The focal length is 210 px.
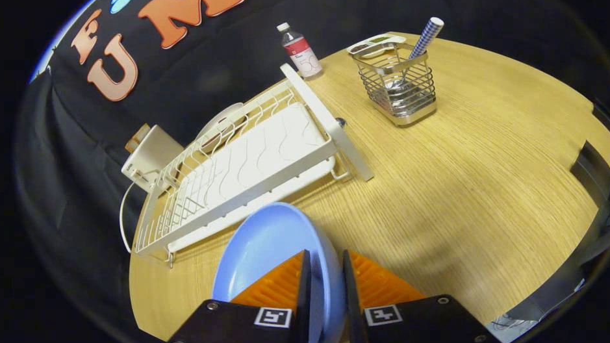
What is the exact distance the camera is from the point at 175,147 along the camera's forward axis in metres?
0.58

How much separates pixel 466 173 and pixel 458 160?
0.75 inches

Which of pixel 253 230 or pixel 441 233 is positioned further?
pixel 253 230

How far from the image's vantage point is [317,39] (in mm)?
588

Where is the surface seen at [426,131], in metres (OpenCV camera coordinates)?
(0.146, -0.055, 0.223)

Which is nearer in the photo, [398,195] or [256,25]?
[398,195]

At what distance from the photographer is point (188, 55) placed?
54.1cm

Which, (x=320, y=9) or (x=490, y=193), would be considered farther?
(x=320, y=9)

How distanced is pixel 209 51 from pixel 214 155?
43.9 centimetres

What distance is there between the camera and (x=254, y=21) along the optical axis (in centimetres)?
50.7

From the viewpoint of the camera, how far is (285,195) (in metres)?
0.24

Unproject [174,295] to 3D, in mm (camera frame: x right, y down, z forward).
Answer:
(-235, 249, 253)

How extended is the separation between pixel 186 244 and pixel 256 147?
0.24m

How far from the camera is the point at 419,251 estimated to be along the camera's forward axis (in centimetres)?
14.6

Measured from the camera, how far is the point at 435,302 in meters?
0.06

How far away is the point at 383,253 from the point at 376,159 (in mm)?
124

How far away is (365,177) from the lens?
21.4 cm

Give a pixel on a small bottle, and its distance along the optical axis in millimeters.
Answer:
[299, 52], 415 millimeters
